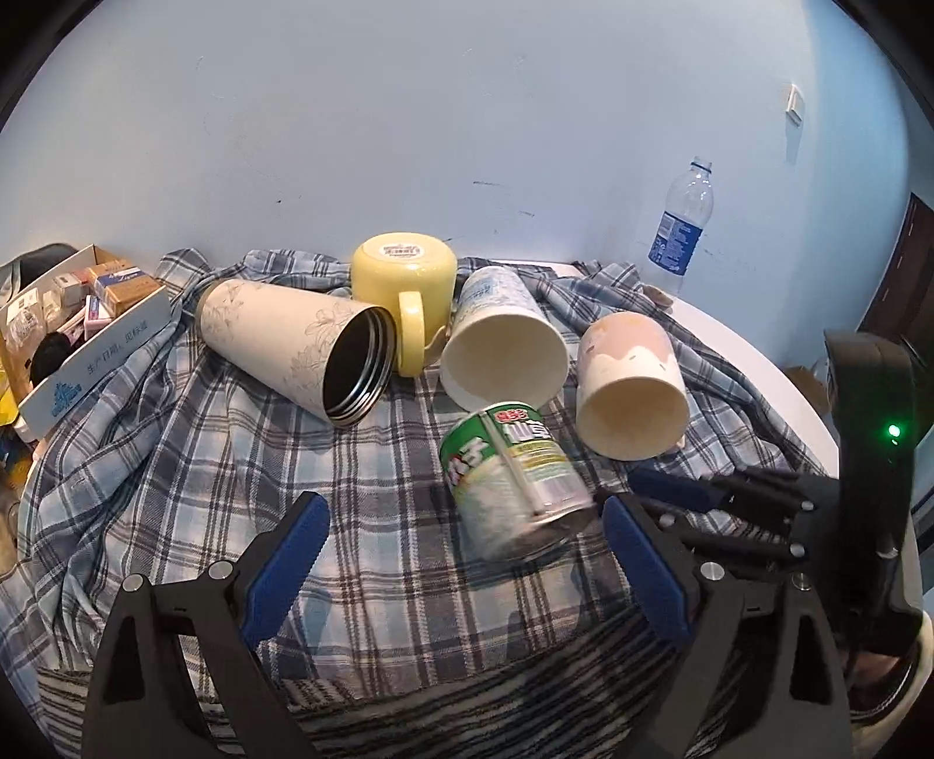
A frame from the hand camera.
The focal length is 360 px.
Input: Measure the width of the green-labelled tin can from the image. Measure in cm. A rough figure will do. Format: JSON
Output: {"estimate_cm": 6}
Input: Measure the green-labelled tin can at pixel (x=520, y=496) to the plaid cloth at pixel (x=180, y=457), straight line. Measure in cm. A rough figure will do. Format: JSON
Output: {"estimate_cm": 23}
